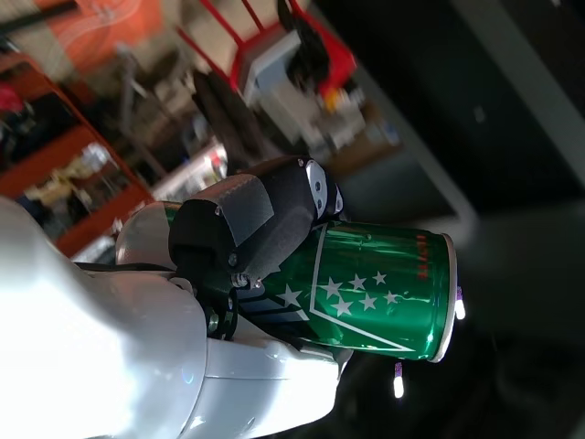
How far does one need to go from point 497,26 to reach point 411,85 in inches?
38.54

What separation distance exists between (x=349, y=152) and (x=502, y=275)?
2.22 meters

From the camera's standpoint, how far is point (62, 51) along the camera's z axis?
145.4 cm

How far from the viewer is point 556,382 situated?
2587 millimetres

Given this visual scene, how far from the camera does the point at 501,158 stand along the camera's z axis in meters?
2.63

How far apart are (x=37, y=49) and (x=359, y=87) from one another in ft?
8.39

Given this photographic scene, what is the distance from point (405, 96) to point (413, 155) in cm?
56.1

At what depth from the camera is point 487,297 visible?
3159 mm

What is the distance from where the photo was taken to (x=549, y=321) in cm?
281.7

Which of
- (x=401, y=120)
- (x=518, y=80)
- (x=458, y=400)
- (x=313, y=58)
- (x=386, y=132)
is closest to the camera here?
(x=313, y=58)

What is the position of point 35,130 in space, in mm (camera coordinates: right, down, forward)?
(-879, -308, 1204)

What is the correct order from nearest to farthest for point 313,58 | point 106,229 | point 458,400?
point 106,229 < point 313,58 < point 458,400

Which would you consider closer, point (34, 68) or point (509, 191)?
point (34, 68)

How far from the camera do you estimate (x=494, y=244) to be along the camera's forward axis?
9.661 feet

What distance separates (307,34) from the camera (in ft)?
5.45

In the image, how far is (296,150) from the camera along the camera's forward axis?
4.32 meters

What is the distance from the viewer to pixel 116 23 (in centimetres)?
154.6

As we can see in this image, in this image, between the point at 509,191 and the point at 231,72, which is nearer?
the point at 231,72

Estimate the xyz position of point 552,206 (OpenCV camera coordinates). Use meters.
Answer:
(1.791, -0.106, 2.479)

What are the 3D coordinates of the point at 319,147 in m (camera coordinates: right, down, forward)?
(0.281, -0.854, 4.172)

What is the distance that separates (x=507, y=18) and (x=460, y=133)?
40.99 inches

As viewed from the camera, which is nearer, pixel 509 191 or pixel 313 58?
pixel 313 58

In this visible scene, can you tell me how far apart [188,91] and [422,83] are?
175.5 centimetres
